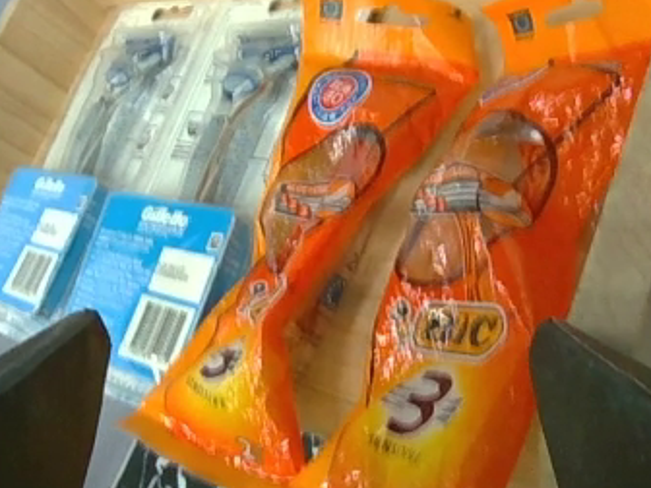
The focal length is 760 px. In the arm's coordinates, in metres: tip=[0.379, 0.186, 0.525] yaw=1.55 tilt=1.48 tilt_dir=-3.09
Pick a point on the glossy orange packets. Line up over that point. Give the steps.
Glossy orange packets: at (448, 320)
Where the gripper would land: (443, 410)
Error right in the picture ≈ 0.004 m
Error up in the picture ≈ 0.023 m
Picture right, in the arm's axes = (cos(yaw), sin(yaw)) = (cos(1.55), sin(1.55)) = (0.021, 1.000)
Picture up, in the arm's axes = (-sin(yaw), cos(yaw)) = (-1.000, 0.021)
Move = error right × picture right + error up × picture up = 0.004 × (0.021, 1.000) + 0.023 × (-1.000, 0.021) = (-0.023, 0.004) m
Target = tip + move = (0.379, 0.186) + (-0.023, 0.004) = (0.356, 0.190) m
Length of the move = √((-0.023)² + 0.004²) = 0.023 m
Already lined up (within 0.02 m)? 0.023 ≥ 0.02, so no
